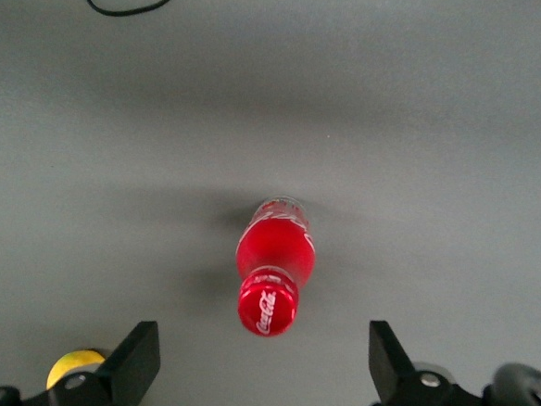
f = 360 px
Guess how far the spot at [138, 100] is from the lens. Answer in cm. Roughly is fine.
Approximately 32 cm.

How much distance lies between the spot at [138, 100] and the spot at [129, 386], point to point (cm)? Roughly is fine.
I get 27 cm.

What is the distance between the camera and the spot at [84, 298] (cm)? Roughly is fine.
About 35 cm from the camera.

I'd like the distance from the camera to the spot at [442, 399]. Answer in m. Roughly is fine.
I'd say 0.08 m.

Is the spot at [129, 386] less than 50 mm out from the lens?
No

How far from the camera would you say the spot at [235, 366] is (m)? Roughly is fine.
It's 0.36 m away.

